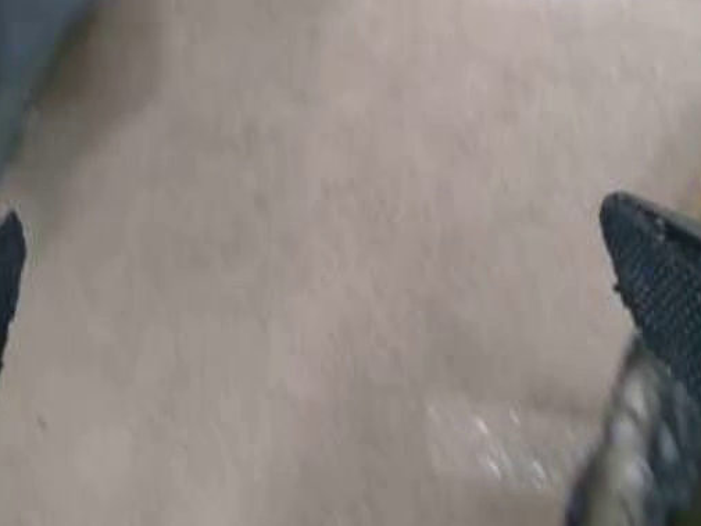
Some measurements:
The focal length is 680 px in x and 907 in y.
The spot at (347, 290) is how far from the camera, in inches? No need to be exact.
about 20 in
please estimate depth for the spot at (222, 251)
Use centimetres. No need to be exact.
about 51 cm
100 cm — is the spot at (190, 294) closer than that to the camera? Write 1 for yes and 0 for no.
1
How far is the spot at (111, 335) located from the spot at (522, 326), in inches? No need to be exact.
about 12 in
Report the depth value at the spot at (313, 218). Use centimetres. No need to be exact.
about 53 cm
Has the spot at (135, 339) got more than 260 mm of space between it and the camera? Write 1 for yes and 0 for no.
1
